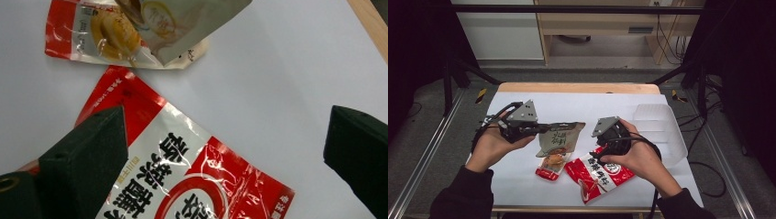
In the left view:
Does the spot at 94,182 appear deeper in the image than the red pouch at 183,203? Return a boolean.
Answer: false
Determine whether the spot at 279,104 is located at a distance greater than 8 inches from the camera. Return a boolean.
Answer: true
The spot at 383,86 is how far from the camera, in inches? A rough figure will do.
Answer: I'd estimate 13 inches.
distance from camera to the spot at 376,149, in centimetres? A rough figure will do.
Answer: Depth: 7 centimetres.
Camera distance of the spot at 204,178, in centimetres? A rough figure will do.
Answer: That's 24 centimetres.
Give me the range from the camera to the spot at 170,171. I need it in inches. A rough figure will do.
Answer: Maybe 9 inches.
